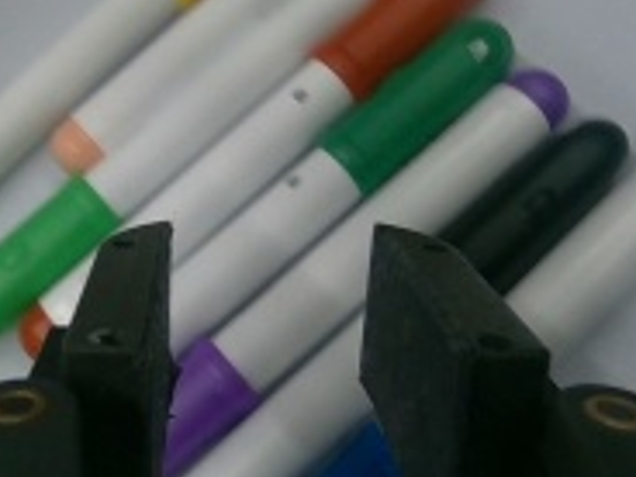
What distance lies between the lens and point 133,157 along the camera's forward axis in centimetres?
16.6

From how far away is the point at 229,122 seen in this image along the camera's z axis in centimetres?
16.9

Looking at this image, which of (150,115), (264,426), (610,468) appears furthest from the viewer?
(150,115)

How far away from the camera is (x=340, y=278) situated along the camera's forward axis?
156 mm

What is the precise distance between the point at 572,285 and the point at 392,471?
4.9 cm

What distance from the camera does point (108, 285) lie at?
8.2 centimetres

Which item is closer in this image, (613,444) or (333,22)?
(613,444)

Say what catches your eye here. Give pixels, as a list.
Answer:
- purple marker (364, 236)

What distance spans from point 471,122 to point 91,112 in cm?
8.5

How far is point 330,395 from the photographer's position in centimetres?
14.9

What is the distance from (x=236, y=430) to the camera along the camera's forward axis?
0.149 m

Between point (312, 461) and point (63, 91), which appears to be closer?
point (312, 461)

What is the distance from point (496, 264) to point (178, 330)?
0.213 ft

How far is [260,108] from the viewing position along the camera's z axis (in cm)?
16.7

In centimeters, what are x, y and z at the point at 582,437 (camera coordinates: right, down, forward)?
(2.3, 1.7, 7.0)

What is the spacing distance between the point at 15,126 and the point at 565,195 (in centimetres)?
12.3

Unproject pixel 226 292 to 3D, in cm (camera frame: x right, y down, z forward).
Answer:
(-2.0, 1.1, 15.7)

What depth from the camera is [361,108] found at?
0.166 metres
